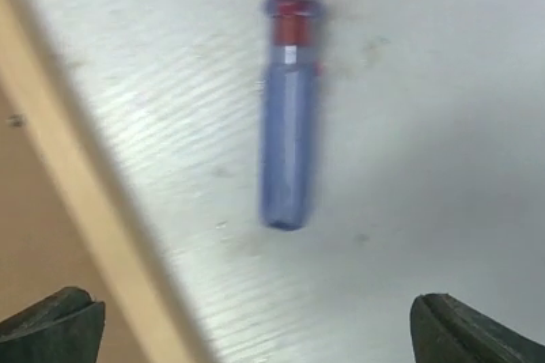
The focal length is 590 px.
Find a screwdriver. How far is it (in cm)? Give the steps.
Position in the image: (291, 7)
Edges: (268, 65), (317, 67)
Span in pixels = √((317 - 268)² + (67 - 65)²) = 49 px
Actual span ≈ 1.8 cm
Distance = focal length × actual span / span in pixels = 590 × 1.8 / 49 = 21.7 cm
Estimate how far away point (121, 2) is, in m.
0.222
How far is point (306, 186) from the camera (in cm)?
21.6
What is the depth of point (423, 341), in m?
0.142
